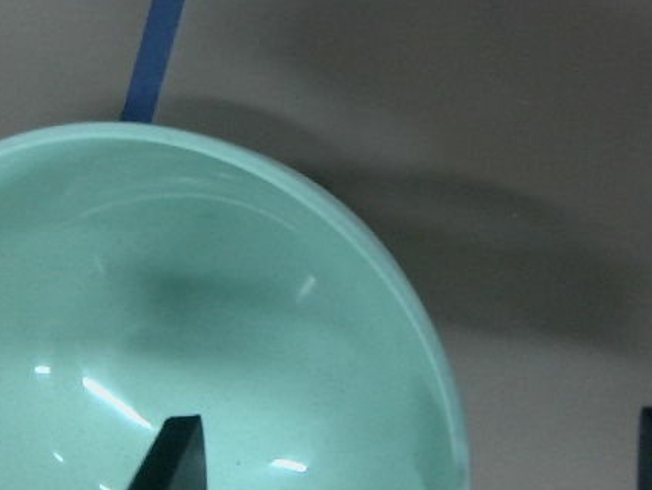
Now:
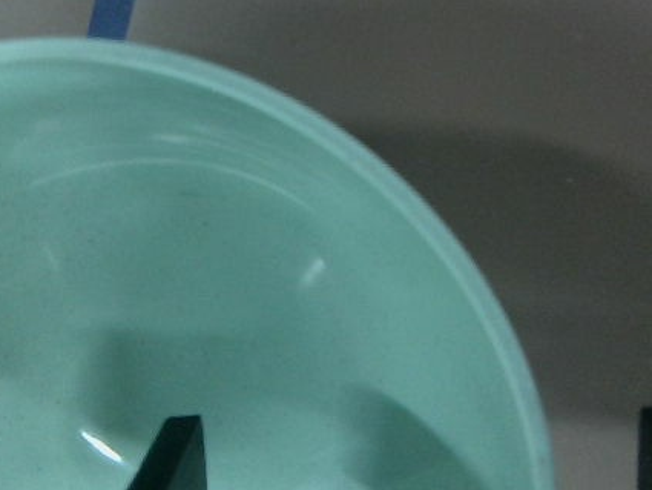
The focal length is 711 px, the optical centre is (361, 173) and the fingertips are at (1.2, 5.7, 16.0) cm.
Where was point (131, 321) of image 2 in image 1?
[161, 309]
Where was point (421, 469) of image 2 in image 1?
[381, 444]
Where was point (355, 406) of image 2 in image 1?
[335, 390]
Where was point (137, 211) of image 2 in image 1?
[166, 228]
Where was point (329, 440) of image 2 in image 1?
[313, 415]
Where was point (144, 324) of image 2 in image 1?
[172, 312]
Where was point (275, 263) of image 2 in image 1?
[276, 274]
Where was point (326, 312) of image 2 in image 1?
[315, 314]
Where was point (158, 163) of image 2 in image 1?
[184, 197]
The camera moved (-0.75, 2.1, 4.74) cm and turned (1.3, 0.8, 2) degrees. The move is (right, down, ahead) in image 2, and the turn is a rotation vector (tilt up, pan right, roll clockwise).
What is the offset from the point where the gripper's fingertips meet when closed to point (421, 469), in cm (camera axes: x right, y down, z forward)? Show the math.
In image 1: (381, 444)
Lens distortion: small
Without the rotation = (381, 444) rotated by (-1.3, -0.8, -2) degrees = (381, 462)
Shift in x = 381 − 421 = -40 px
Pixels from centre = 381 − 361 = 20 px
Depth = (focal length × move right − pixels from centre × move ahead) / shift = (711 × (-0.75) − 20 × 4.74) / (-40) = (-533.25 − 94.8) / (-40) = -628.05 / (-40) = 15.7 cm
Right of the camera = (x − centre x) × depth / focal length = (421 − 361) × 15.7 / 711 = 1.3 cm
Down from the camera = (y − centre y) × depth / focal length = (469 − 173) × 15.7 / 711 = 6.5 cm
From the fingertips = (right, down, depth) − fingertips = (1.3, 6.5, 15.7) − (1.2, 5.7, 16.0) = (0.1, 0.8, -0.3) cm
Between the fingers? yes
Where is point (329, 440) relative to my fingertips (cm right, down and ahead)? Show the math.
In image 1: (313, 415)
Lens distortion: small
Without the rotation = (313, 415) rotated by (-1.3, -0.8, -2) degrees = (311, 435)
Shift in x = 311 − 329 = -18 px
Pixels from centre = 311 − 361 = -50 px
Depth = (focal length × move right − pixels from centre × move ahead) / shift = (711 × (-0.75) − (-50) × 4.74) / (-18) = (-533.25 − (-237)) / (-18) = -296.25 / (-18) = 16.5 cm
Right of the camera = (x − centre x) × depth / focal length = (329 − 361) × 16.5 / 711 = -0.7 cm
Down from the camera = (y − centre y) × depth / focal length = (440 − 173) × 16.5 / 711 = 6.2 cm
From the fingertips = (right, down, depth) − fingertips = (-0.7, 6.2, 16.5) − (1.2, 5.7, 16.0) = (-1.9, 0.5, 0.5) cm
Between the fingers? maybe
